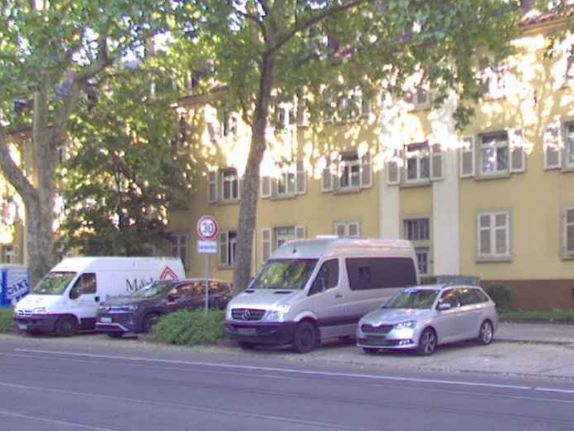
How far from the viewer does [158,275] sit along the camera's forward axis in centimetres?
2712

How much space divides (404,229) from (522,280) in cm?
538

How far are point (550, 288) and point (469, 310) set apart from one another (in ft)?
35.8

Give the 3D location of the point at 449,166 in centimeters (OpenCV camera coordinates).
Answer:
(619, -180, 3116)

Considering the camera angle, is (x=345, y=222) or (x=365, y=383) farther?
(x=345, y=222)

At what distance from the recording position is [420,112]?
105ft

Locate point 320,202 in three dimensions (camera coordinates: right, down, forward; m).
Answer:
(1.47, -0.55, 35.39)

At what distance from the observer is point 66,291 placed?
80.9 ft

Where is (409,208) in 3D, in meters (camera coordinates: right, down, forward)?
(4.83, -0.25, 32.24)

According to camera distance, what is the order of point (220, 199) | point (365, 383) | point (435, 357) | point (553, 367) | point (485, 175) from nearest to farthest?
point (365, 383) → point (553, 367) → point (435, 357) → point (485, 175) → point (220, 199)

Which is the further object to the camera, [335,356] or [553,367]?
[335,356]

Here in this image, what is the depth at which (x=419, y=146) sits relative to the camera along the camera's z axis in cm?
3237

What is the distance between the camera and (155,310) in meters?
23.3

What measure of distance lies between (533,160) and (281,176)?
478 inches

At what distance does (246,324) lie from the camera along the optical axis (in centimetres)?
1816

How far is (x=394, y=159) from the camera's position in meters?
32.8

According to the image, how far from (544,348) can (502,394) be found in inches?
338

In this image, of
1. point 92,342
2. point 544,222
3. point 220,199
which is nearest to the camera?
point 92,342

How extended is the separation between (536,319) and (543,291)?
418cm

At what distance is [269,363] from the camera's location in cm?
1658

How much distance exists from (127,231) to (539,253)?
19462mm

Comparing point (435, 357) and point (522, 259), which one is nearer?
point (435, 357)

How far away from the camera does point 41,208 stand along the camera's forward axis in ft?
93.3
